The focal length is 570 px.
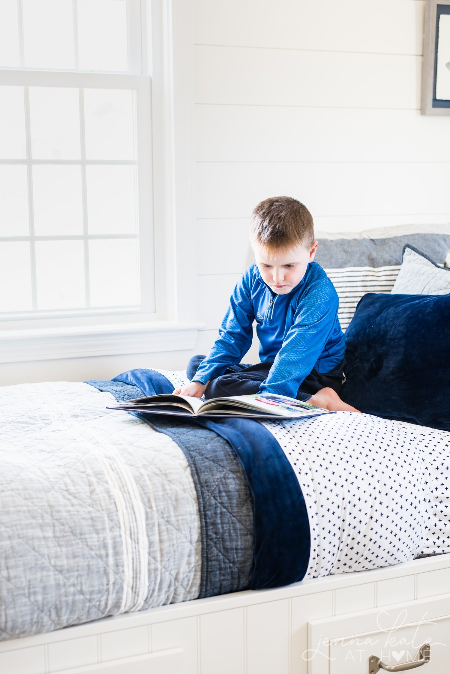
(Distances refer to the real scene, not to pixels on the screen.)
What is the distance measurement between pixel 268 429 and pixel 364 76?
171cm

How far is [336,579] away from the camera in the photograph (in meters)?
1.06

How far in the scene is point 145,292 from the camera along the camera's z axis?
2.22 m

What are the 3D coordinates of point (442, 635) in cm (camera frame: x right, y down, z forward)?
(44, 60, 116)

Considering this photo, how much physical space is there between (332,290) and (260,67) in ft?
3.47

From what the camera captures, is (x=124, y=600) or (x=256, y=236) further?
(x=256, y=236)

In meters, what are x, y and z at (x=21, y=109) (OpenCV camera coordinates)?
(-0.72, -0.80, 2.02)

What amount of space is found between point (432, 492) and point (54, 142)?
1713 millimetres

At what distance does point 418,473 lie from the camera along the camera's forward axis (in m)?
1.15

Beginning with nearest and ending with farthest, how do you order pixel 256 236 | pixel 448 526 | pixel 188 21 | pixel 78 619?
pixel 78 619 < pixel 448 526 < pixel 256 236 < pixel 188 21

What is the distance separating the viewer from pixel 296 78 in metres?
2.17

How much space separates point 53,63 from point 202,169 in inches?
25.1

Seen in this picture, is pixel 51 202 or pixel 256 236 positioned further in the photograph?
pixel 51 202

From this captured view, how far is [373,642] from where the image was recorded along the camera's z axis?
1.10 metres

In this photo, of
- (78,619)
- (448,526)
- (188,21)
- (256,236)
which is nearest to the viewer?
(78,619)

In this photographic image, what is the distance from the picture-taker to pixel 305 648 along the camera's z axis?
105 cm

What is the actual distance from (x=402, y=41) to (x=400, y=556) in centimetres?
201

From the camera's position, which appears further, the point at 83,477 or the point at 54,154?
the point at 54,154

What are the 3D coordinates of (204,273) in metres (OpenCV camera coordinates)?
(-0.08, -0.24, 2.18)

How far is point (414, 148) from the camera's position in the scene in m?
2.34

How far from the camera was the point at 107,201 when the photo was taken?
2162 millimetres

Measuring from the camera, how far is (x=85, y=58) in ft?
6.78

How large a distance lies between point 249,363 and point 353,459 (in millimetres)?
1245
